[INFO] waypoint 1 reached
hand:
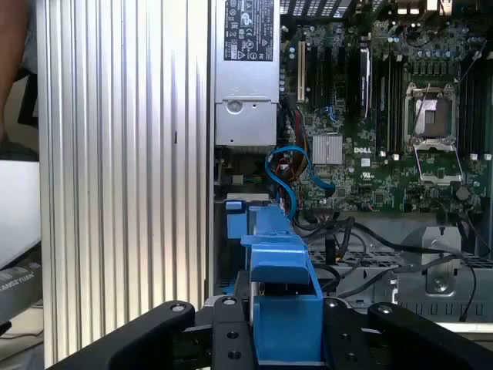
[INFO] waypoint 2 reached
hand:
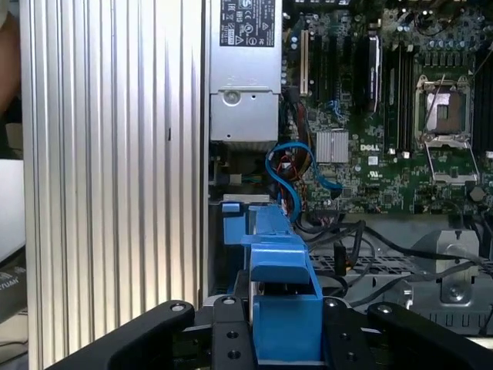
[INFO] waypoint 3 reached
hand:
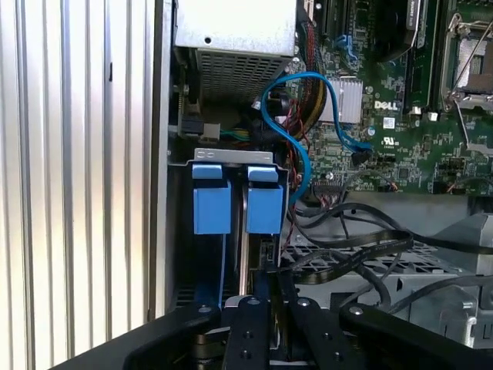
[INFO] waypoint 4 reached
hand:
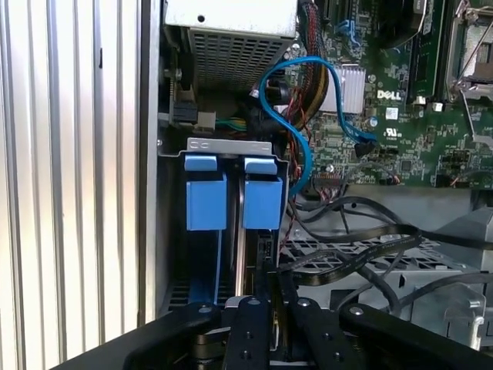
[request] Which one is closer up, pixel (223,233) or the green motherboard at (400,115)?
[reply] pixel (223,233)
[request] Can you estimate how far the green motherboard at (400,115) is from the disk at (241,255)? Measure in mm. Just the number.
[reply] 242
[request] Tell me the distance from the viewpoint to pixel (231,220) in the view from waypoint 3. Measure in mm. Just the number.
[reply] 175
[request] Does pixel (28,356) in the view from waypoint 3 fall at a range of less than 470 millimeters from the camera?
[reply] yes
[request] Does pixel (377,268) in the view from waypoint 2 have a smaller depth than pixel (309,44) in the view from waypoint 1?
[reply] yes
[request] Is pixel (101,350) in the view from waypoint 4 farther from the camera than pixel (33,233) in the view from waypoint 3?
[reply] no
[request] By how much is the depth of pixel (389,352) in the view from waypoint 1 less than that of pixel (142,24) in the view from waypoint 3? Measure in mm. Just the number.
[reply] 190
